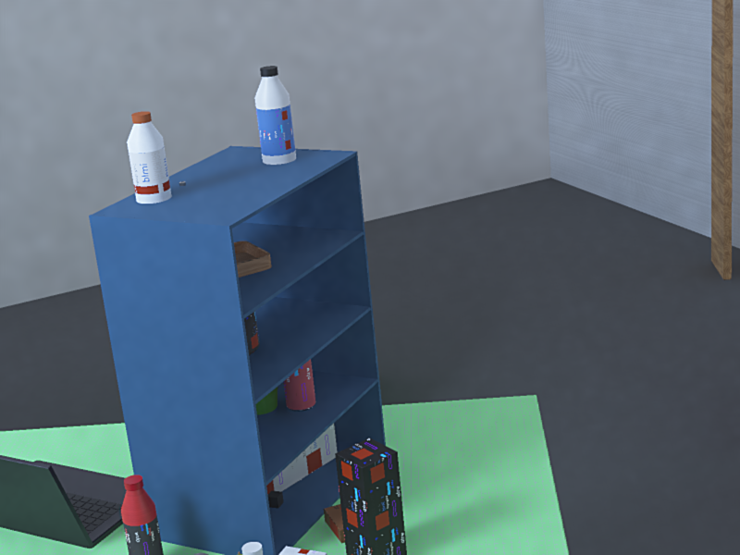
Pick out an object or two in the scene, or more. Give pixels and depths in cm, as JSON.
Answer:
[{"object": "laptop", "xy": [50, 506], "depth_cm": 219.2}]

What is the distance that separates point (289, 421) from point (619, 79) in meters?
4.017

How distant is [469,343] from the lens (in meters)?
4.746

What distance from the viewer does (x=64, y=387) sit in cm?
471.0

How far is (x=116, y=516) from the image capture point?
2.303 metres

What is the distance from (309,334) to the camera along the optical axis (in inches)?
89.24

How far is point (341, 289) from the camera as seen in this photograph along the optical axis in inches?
93.68

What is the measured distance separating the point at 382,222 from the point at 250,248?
3971mm

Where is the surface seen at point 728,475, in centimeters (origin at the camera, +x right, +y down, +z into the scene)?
(102.3, 56.6, 369.8)

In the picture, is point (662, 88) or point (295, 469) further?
point (662, 88)

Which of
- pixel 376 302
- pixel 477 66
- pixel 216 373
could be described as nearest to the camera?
pixel 216 373

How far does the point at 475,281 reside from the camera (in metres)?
5.335

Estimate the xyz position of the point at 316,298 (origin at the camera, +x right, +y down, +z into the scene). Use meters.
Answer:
(-0.099, 0.039, 2.412)

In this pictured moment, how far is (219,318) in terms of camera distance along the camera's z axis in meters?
1.997

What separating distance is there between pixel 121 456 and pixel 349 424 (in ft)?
1.503

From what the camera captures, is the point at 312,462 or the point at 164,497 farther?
the point at 312,462

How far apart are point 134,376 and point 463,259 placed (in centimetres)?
357.3

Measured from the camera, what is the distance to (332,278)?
2.380 m
